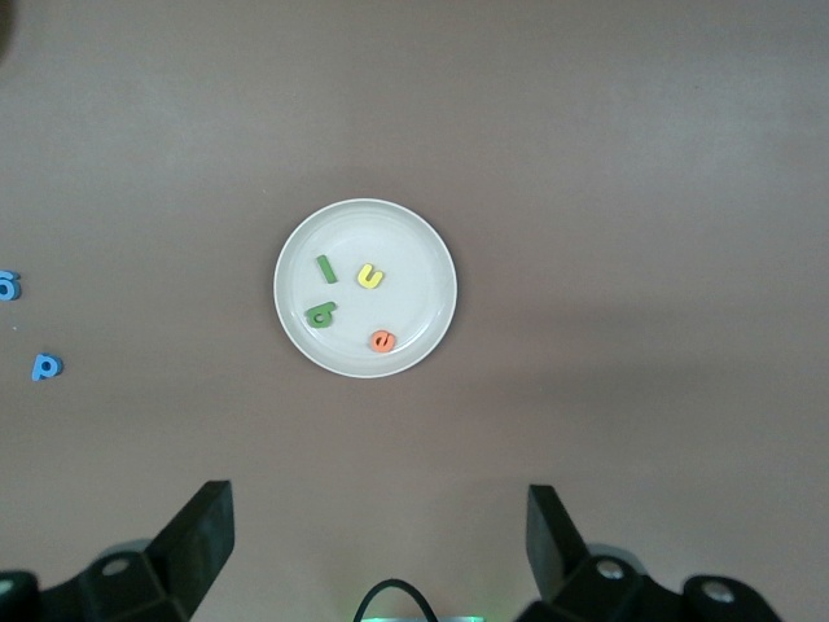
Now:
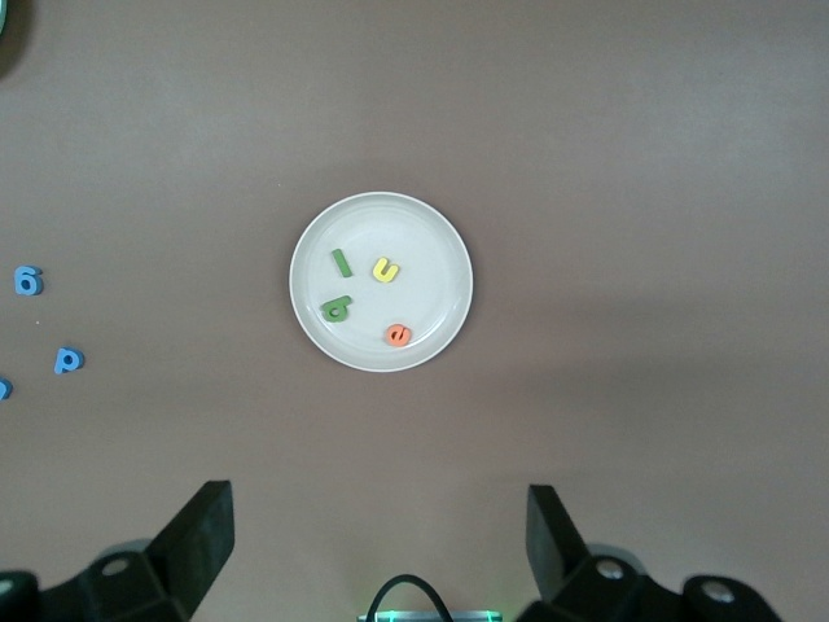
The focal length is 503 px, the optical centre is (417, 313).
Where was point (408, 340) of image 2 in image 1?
[392, 346]
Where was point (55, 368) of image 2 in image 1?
[32, 375]
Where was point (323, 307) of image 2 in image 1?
[307, 313]
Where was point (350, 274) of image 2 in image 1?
[334, 280]
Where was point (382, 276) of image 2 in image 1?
[367, 282]
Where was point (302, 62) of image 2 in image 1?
[288, 69]
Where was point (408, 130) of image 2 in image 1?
[393, 137]
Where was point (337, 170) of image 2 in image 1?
[322, 176]
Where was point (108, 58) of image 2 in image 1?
[90, 62]
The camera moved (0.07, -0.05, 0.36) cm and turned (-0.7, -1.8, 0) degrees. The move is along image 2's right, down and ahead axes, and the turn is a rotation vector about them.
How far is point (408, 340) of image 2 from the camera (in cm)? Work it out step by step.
In image 1: (392, 346)
Lens distortion: small
Corrected for the turn = (392, 346) rotated by (0.7, 1.8, 0) degrees = (408, 340)
Disparity in x = 408 - 408 = 0 px, too small to triangulate
Estimated depth ≈ 57.8 cm
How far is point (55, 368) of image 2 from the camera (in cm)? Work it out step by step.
In image 1: (32, 375)
Lens distortion: small
Corrected for the turn = (32, 375) rotated by (0.7, 1.8, 0) degrees = (57, 367)
Disparity in x = 57 - 55 = 2 px, too small to triangulate
Estimated depth ≈ 58.3 cm
